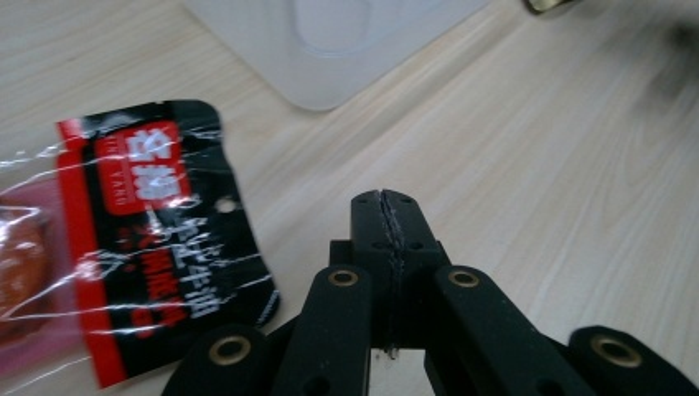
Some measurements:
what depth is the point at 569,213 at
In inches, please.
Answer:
7.8
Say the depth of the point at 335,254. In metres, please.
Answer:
0.086
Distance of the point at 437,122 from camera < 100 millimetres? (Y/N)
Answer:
N
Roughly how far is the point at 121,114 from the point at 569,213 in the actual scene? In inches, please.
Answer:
9.5
